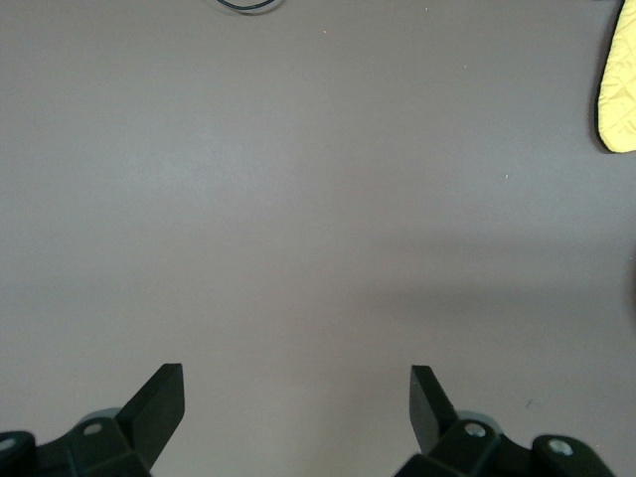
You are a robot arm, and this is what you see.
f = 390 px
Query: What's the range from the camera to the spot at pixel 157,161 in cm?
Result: 60.3 centimeters
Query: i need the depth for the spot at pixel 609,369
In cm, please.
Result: 62.6 centimeters
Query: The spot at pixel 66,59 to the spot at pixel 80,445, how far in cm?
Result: 68.1 centimeters
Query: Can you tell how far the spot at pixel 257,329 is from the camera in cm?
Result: 62.7 centimeters
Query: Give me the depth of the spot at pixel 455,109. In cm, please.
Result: 58.7 centimeters
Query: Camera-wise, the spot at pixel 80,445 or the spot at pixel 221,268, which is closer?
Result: The spot at pixel 80,445
